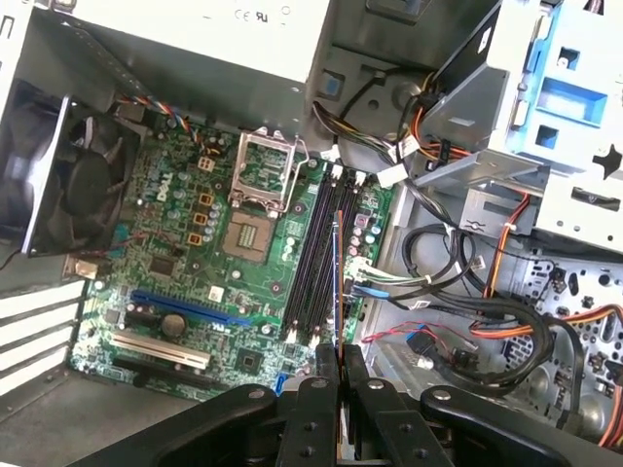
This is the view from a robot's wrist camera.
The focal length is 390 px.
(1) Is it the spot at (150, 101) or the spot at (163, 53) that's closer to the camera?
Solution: spot at (163, 53)
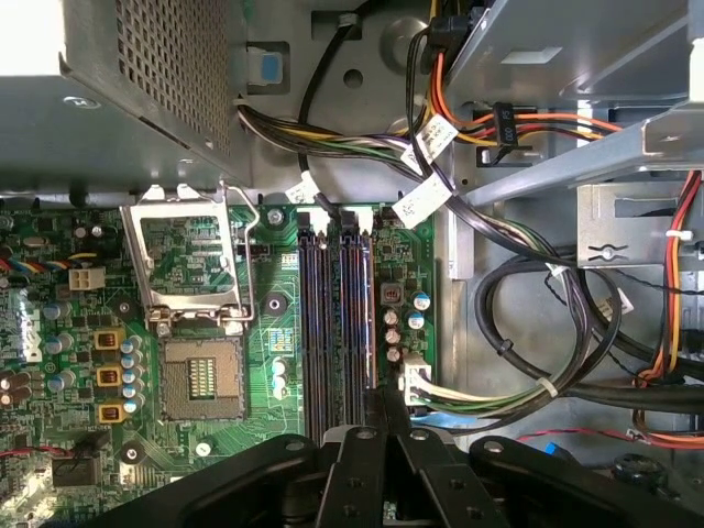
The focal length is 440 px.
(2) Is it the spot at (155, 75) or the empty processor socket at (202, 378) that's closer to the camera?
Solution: spot at (155, 75)
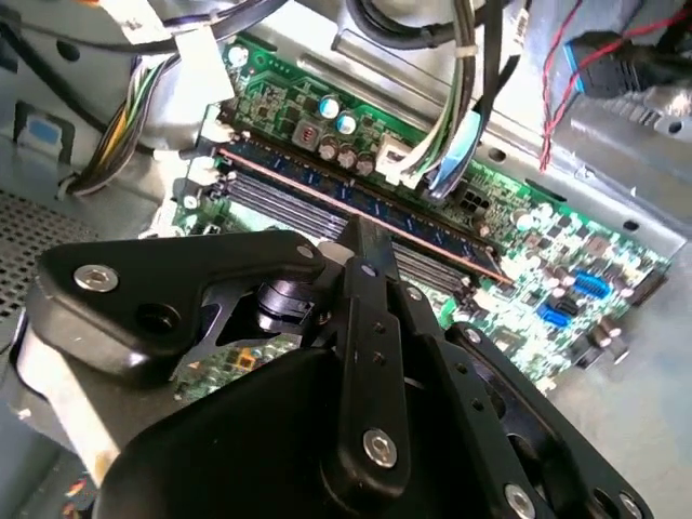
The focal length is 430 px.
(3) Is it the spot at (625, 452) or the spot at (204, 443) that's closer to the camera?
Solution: spot at (204, 443)
